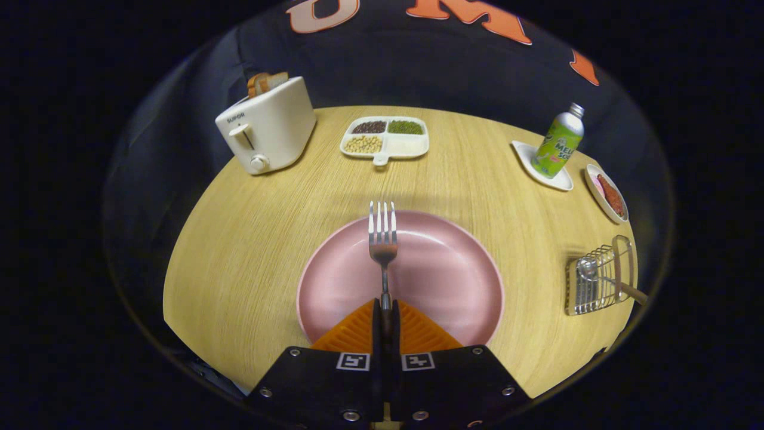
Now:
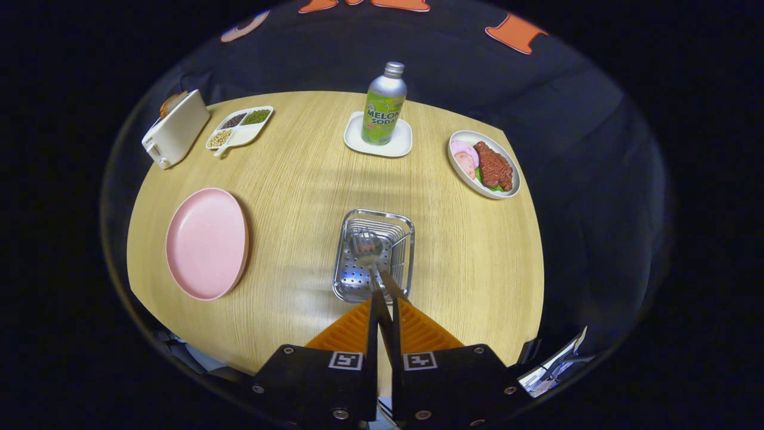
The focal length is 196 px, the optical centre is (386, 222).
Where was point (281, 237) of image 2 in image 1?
[518, 276]
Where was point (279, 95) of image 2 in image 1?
[406, 108]
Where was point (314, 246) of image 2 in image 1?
[548, 282]
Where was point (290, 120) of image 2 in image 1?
[450, 139]
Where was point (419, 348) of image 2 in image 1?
on the gripper
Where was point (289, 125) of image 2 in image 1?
[454, 144]
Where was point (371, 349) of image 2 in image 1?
on the gripper
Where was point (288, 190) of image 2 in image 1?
[505, 221]
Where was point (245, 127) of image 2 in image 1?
[397, 137]
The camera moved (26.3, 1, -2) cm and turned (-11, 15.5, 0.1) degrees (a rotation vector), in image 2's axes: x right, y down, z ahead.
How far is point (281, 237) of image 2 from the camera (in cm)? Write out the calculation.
Match in image 1: (518, 276)
Lens distortion: too large to triangulate
Depth by eye ~ 26.4 cm
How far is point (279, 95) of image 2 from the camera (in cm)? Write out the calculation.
Match in image 1: (406, 108)
Lens distortion: too large to triangulate
Depth by eye ~ 39.6 cm
